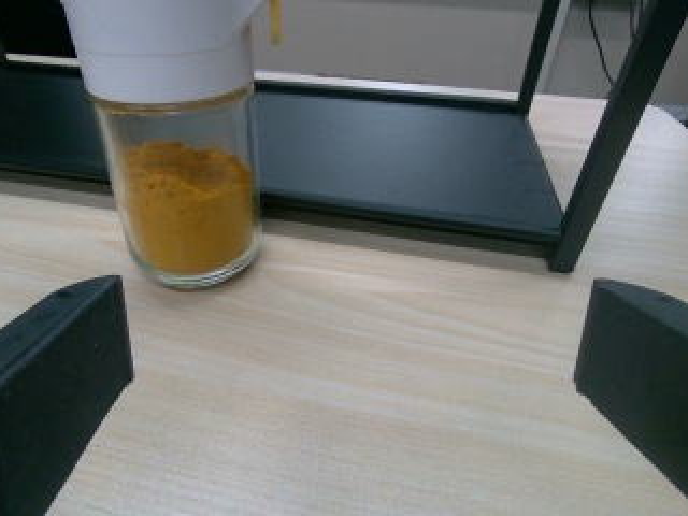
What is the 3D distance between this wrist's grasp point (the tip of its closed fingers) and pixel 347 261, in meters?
0.095

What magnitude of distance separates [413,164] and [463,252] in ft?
0.268

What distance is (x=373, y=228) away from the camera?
0.774 feet

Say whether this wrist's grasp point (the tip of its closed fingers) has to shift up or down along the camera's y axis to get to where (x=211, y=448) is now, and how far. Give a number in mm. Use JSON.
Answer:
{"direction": "down", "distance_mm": 49}

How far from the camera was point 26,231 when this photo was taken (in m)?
0.216

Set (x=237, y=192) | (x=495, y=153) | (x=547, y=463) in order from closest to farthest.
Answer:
1. (x=547, y=463)
2. (x=237, y=192)
3. (x=495, y=153)

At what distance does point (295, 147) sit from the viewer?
0.295 meters

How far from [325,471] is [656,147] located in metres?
0.364

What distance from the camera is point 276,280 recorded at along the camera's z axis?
19.5cm

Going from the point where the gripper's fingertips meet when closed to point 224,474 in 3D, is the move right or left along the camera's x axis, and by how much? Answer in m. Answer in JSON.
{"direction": "left", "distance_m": 0.034}

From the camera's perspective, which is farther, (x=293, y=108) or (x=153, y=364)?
(x=293, y=108)

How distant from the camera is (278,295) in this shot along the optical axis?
0.619ft

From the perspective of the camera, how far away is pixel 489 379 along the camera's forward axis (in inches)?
6.44

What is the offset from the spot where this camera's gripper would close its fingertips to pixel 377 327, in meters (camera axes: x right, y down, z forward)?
(0.012, 0.020, 0.066)

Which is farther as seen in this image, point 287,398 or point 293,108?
point 293,108

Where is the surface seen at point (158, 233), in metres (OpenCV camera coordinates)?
(-0.068, -0.009, 0.166)

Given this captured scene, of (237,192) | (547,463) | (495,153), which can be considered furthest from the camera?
(495,153)

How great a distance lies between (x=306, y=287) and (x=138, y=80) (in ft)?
0.323

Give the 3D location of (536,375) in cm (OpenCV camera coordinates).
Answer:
(6.6, 4.1, 16.7)

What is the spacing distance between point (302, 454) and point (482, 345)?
79 millimetres

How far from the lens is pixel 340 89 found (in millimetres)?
394

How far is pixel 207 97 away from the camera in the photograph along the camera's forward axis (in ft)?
0.473

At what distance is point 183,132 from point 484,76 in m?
1.546

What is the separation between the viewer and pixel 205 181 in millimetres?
160

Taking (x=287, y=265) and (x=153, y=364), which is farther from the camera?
(x=287, y=265)

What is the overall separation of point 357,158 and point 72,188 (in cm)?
16.7

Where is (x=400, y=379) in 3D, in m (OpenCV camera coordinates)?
(0.019, 0.041, 0.160)
